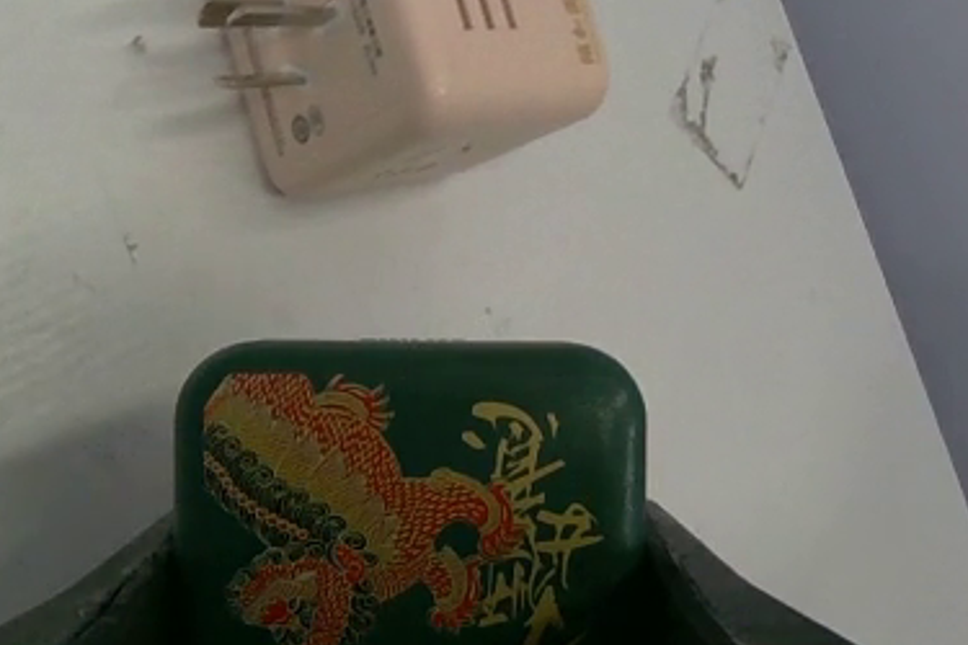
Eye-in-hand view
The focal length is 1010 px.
### With one ping from a sonar on the camera, would it pick up the echo off the dark green plug located at (409, 571) after the one off the pink cube adapter located at (411, 3)?
a: no
b: yes
a

### A robot reported the pink cube adapter located at (411, 3) as the more distant object compared with the dark green plug located at (409, 571). Was that report accurate?
a: yes
b: no
a

